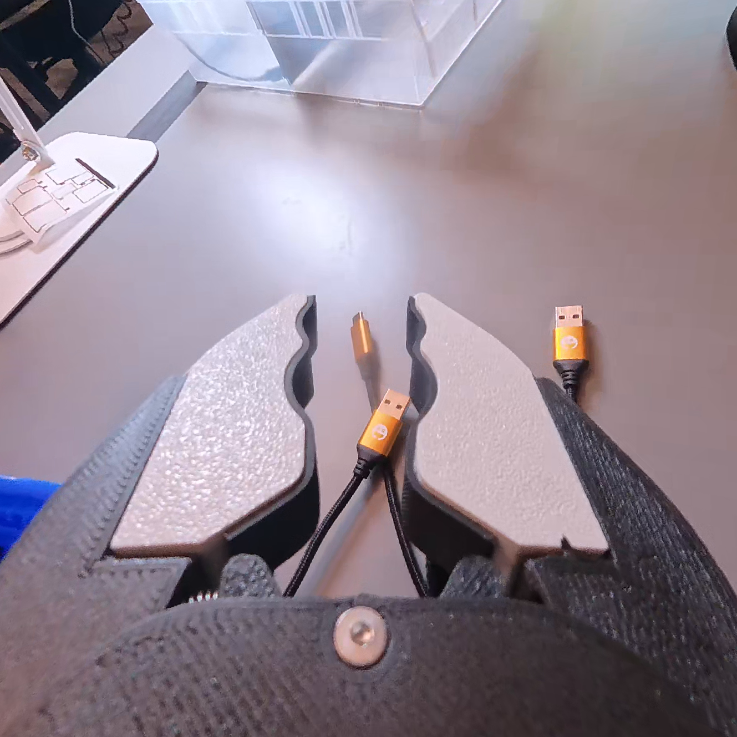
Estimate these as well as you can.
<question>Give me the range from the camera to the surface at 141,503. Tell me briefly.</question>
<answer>70 mm or so.</answer>
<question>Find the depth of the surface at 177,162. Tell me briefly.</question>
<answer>371 mm.</answer>
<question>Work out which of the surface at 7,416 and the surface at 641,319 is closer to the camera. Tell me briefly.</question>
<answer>Going with the surface at 641,319.</answer>
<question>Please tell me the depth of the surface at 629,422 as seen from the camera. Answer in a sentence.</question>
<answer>The camera is 190 mm from the surface at 629,422.</answer>
